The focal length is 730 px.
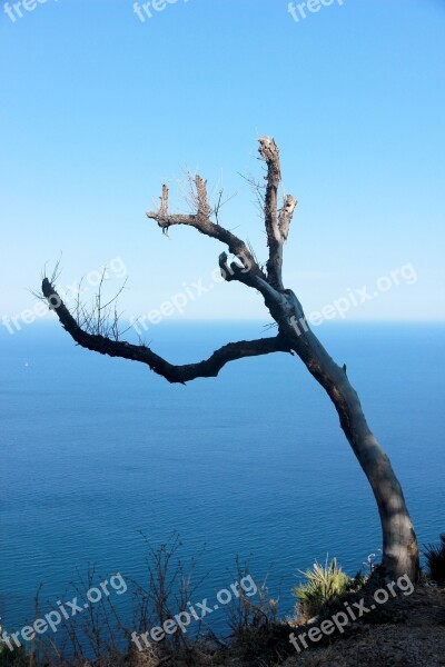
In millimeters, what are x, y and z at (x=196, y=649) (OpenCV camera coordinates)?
(-216, 2619, 6031)

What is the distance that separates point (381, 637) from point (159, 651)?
1795mm

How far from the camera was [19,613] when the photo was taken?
751 inches

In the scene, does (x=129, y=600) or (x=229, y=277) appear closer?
(x=229, y=277)

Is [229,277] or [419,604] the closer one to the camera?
[419,604]

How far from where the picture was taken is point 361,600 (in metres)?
6.41

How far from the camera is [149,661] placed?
5.84 meters

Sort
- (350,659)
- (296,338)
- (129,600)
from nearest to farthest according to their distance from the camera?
(350,659) < (296,338) < (129,600)

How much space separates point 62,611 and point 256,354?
3.24 meters

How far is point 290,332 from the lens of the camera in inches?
302

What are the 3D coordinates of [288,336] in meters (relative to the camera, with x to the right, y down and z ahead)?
(0.70, 0.03, 7.69)

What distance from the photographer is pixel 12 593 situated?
20359 millimetres

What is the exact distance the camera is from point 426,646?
17.5 feet

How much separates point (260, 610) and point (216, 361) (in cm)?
267

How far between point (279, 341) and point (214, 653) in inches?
125

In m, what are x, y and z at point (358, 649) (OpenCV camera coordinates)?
(1.02, 2.37, 5.46)

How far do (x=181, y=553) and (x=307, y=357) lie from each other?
19.0m

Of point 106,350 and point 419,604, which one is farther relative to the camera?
point 106,350

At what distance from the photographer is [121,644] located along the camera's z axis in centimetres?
1352

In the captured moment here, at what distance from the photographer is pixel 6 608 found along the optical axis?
63.4 feet

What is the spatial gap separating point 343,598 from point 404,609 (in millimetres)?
633

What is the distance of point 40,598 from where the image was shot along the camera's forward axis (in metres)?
20.7

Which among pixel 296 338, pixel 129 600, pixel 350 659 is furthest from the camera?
pixel 129 600
